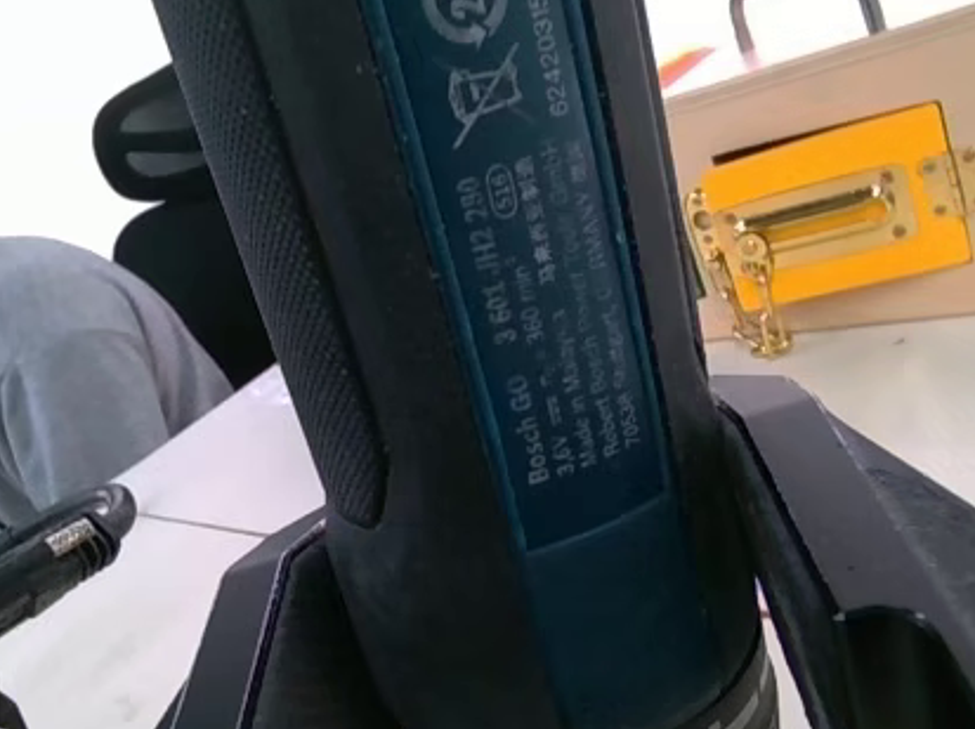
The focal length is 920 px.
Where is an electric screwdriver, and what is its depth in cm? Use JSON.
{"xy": [414, 62], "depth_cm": 5.7}
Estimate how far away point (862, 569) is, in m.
0.06
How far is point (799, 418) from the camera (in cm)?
7.5
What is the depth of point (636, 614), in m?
0.07
